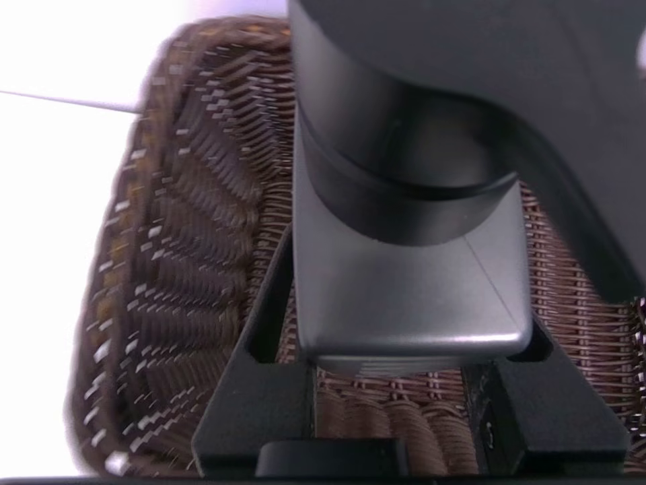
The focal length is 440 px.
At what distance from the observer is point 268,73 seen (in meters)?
0.209

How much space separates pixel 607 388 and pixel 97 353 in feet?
0.858

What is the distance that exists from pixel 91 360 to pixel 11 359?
0.486 feet

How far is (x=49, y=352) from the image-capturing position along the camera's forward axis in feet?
0.877

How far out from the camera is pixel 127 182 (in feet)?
0.588

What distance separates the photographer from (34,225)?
0.294m

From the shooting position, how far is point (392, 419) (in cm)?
22.1

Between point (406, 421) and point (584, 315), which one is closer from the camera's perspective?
point (406, 421)

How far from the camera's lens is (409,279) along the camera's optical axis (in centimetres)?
6.3

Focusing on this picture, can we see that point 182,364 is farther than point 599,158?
Yes

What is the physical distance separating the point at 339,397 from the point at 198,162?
0.143m

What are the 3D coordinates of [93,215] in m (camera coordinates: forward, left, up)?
(0.295, 0.152, 0.018)

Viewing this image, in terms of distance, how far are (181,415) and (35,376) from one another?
138 millimetres

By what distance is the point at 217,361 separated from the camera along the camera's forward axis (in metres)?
0.227

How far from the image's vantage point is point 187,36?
19.5 centimetres

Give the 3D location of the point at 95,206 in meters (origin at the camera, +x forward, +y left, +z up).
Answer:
(0.297, 0.152, 0.024)

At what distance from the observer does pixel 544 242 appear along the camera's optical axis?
263 mm

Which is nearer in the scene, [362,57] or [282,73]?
[362,57]

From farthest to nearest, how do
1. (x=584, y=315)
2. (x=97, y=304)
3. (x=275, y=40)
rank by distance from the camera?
(x=584, y=315) > (x=275, y=40) > (x=97, y=304)

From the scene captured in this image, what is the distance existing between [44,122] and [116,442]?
0.851 ft

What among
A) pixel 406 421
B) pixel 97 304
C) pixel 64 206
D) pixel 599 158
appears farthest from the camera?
pixel 64 206

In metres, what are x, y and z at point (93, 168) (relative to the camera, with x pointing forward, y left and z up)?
(0.306, 0.158, 0.051)

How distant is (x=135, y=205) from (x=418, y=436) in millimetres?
165
